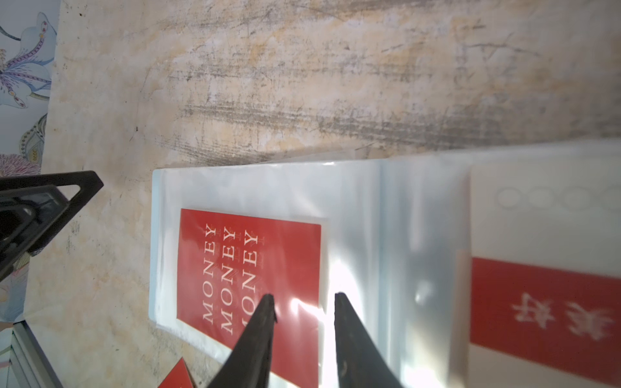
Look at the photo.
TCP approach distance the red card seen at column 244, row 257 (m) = 0.06
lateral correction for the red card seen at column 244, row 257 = left
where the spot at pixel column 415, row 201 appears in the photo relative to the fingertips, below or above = above
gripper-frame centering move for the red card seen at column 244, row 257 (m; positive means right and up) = [-0.04, -0.03]
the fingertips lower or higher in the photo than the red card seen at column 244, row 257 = lower
